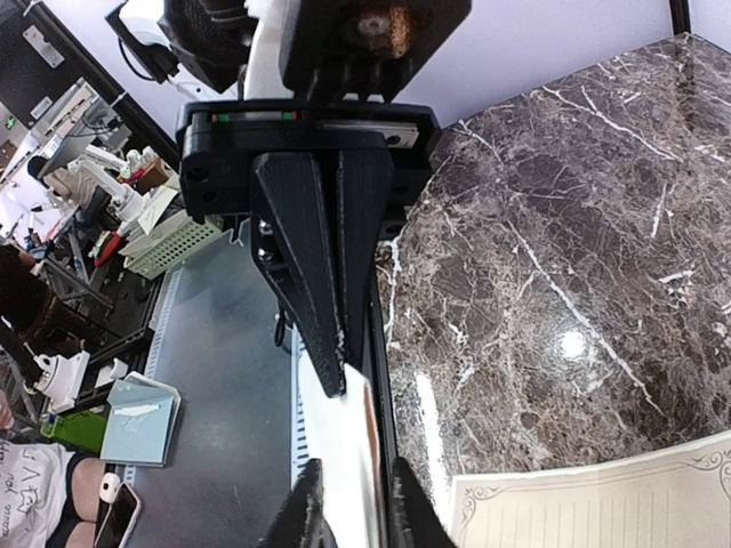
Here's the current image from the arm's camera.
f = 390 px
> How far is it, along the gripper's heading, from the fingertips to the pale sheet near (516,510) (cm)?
roughly 9.2cm
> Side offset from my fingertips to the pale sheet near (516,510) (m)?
right: 0.132m
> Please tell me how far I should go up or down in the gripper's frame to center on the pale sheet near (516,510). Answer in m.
down: 0.199m
